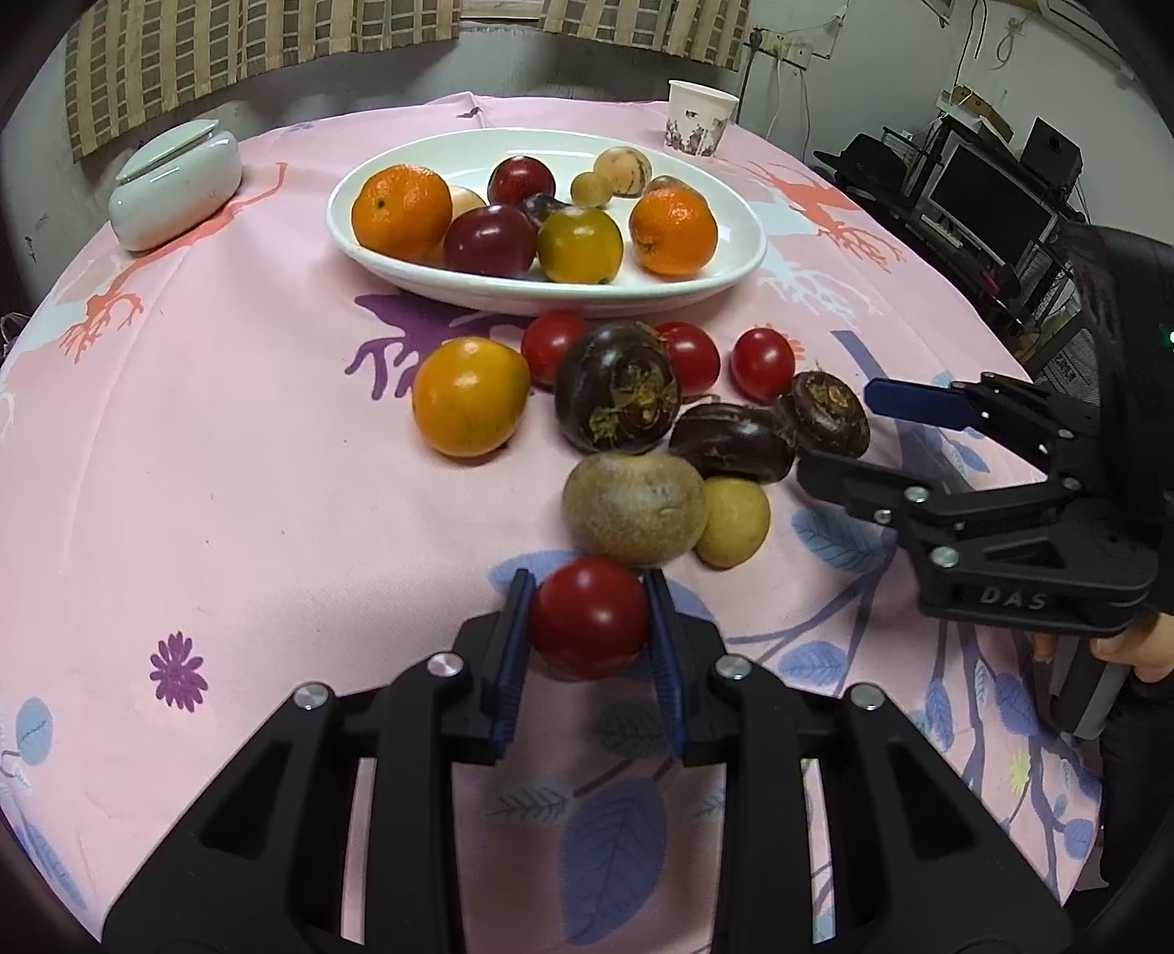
What distance is the red tomato located at (589, 615) from the camera at?
=> 10.0 cm
What distance is the orange fruit located at (470, 397) from the camera at?
=> 12.9 cm
Jaw opening for the orange fruit located at (470, 397)?
=> 3.6 cm
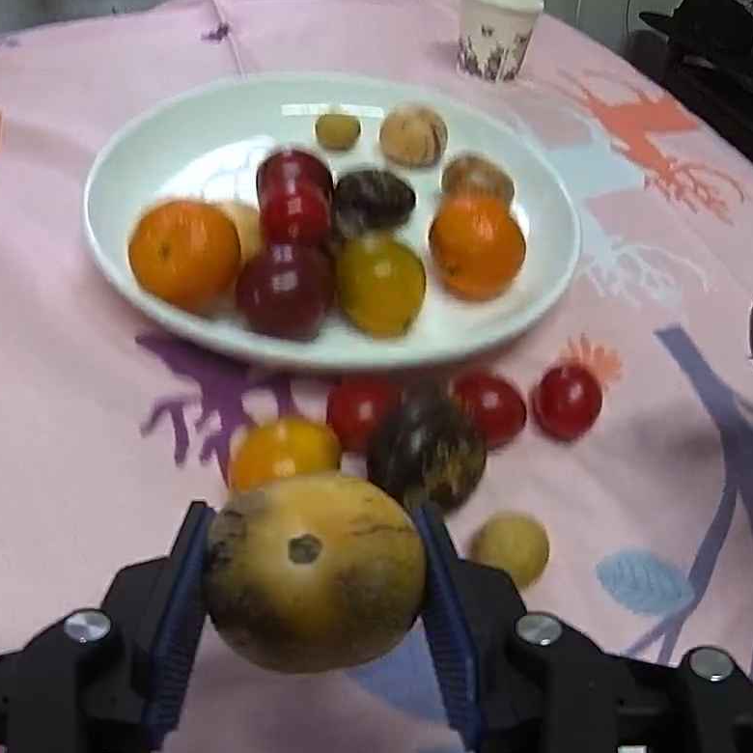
What distance is the yellow-brown fruit located at (315, 571) from the camera at?
=> 9.3 cm
Jaw opening for the yellow-brown fruit located at (315, 571)?
=> 3.8 cm
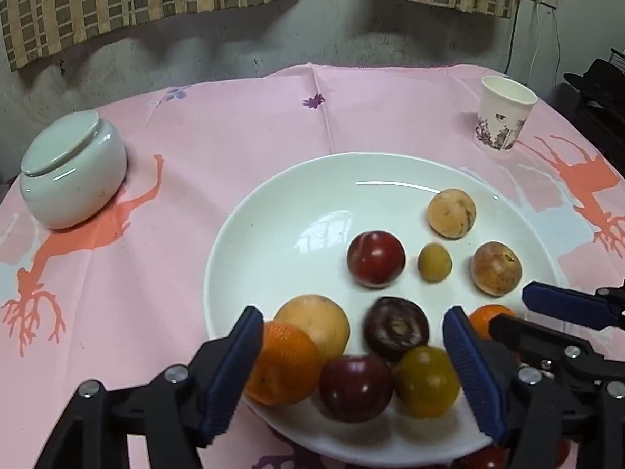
What distance is the white plate located at (268, 208) from the camera at?
=> 25.5 cm
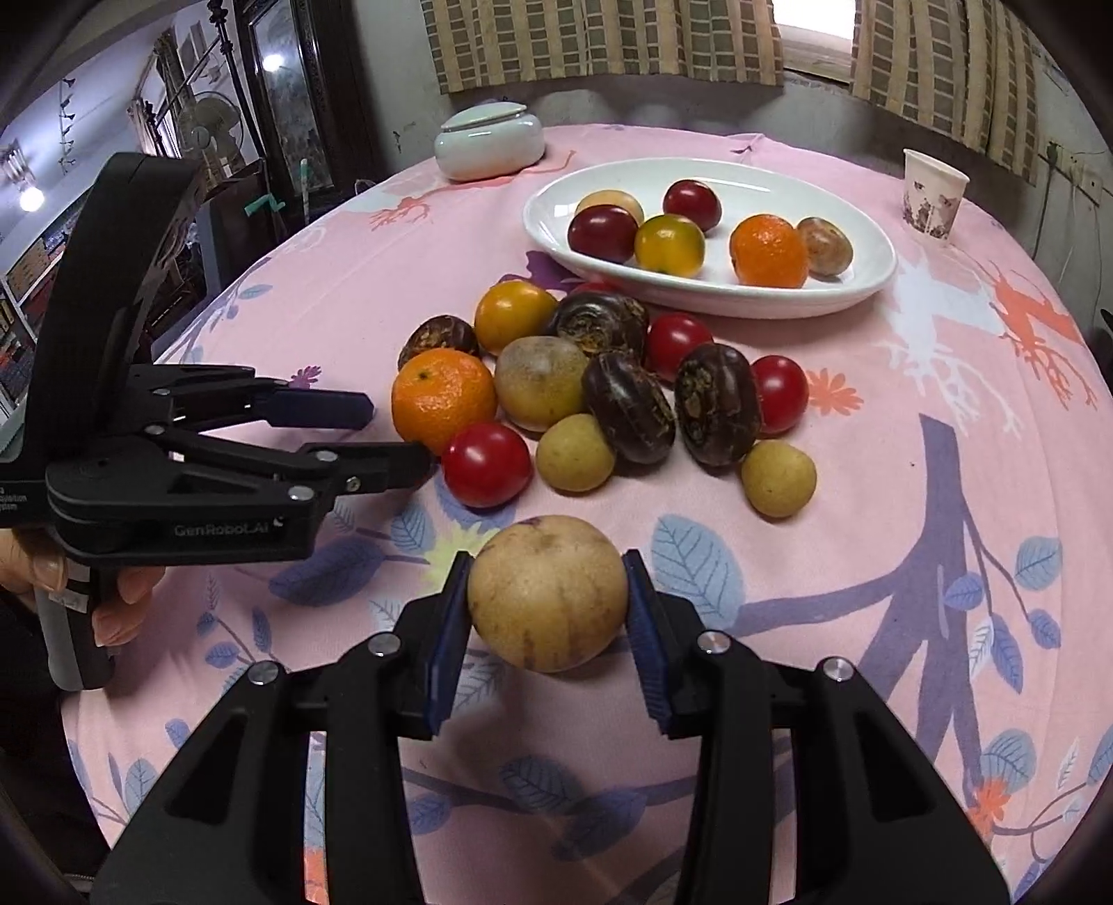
What distance is the red tomato located at (486, 462) from the camera at?
=> 14.6 cm
